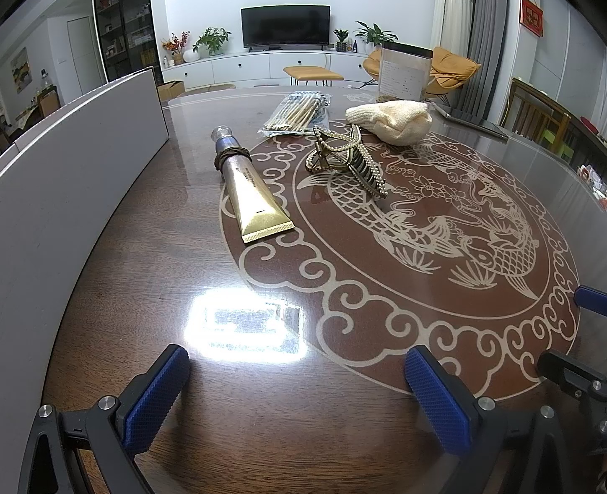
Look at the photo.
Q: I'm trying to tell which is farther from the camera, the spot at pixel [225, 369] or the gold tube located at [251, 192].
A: the gold tube located at [251, 192]
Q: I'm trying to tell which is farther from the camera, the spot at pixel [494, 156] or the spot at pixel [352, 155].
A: the spot at pixel [494, 156]
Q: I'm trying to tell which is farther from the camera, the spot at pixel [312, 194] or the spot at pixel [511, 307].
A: the spot at pixel [312, 194]
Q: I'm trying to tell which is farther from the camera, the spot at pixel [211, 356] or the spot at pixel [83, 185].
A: the spot at pixel [83, 185]
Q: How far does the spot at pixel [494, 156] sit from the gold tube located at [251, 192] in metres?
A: approximately 0.321 m
